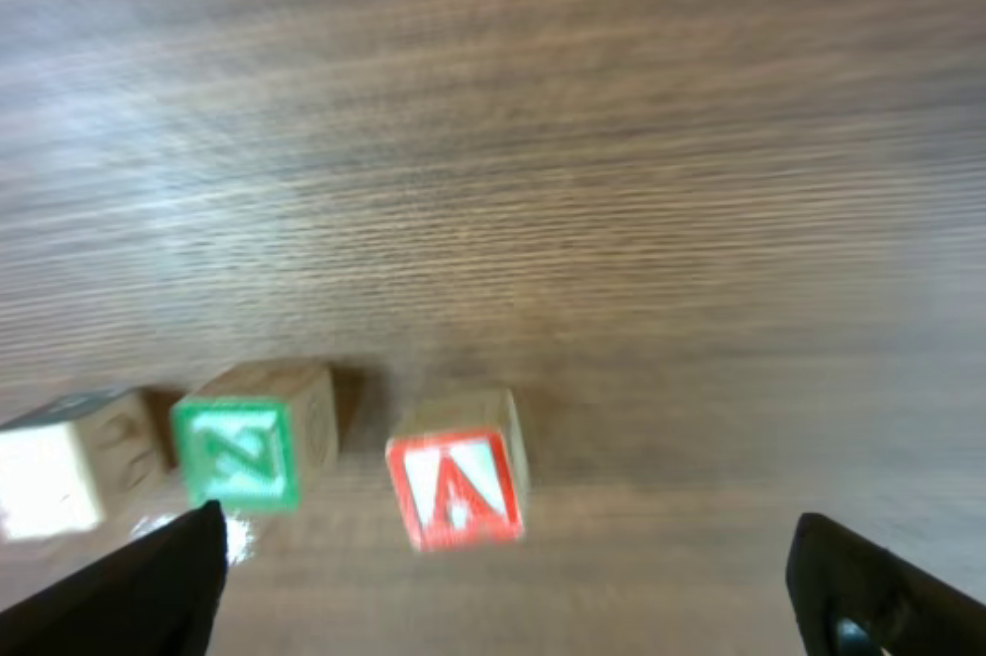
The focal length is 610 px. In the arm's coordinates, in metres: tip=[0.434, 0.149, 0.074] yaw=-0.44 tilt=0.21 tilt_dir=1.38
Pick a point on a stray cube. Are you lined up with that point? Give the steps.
Stray cube: pixel (255, 422)
Spot straight below the gripper: (523, 381)
Error right in the image: about -0.065 m
Error up in the image: about -0.002 m
Image right, in the arm's axes = (cos(yaw), sin(yaw)) = (cos(-0.44), sin(-0.44)) = (0.905, -0.426)
Image up, in the arm's axes = (-sin(yaw), cos(yaw)) = (0.426, 0.905)
Move = error right * image right + error up * image up = -0.065 * (0.905, -0.426) + (-0.002) * (0.426, 0.905) = (-0.060, 0.026) m
Goal = tip + move = (0.434, 0.149) + (-0.060, 0.026) = (0.374, 0.175) m
Distance to move = sqrt((-0.060)^2 + 0.026^2) = 0.065 m
Lined up (within 0.02 m)? 0.065 >= 0.02, so no
